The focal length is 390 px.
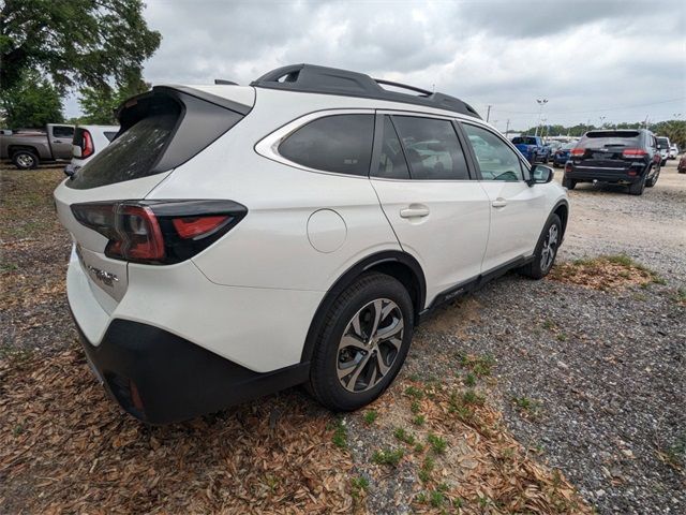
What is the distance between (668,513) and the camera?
1.77 metres

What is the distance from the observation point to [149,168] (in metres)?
1.57

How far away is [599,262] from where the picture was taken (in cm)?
501

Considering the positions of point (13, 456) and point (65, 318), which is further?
point (65, 318)

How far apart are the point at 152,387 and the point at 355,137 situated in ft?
5.12

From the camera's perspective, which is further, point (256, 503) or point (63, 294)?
point (63, 294)

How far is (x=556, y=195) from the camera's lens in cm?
423

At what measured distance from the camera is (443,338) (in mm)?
3156

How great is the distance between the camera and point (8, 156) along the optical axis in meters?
15.7

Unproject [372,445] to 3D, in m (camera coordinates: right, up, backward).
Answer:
(0.16, -1.01, -2.08)

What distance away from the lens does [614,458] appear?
2.05 metres

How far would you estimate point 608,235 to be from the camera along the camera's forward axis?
6.66 meters

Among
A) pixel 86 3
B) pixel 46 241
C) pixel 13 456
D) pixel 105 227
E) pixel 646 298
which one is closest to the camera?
pixel 105 227

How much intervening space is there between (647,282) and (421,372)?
3432 millimetres

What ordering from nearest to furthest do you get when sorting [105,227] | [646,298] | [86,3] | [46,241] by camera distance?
[105,227], [646,298], [46,241], [86,3]

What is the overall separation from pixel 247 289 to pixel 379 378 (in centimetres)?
115

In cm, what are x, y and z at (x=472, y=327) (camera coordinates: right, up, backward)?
(111, -61, -334)

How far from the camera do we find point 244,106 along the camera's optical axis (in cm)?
176

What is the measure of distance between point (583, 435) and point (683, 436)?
572 millimetres

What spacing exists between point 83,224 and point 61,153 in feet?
61.6

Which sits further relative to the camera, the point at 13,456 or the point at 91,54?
the point at 91,54

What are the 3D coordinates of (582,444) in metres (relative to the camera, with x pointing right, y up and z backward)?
(1.32, -1.03, -2.13)

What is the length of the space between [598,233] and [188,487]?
734cm
